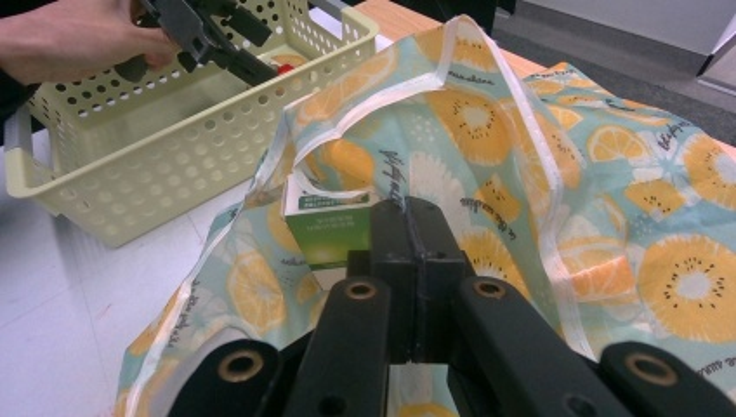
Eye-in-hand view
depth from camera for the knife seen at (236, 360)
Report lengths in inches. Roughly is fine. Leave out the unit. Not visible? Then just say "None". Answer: None
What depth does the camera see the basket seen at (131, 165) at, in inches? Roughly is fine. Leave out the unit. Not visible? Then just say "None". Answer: 11
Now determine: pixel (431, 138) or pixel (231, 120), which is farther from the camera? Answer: pixel (231, 120)
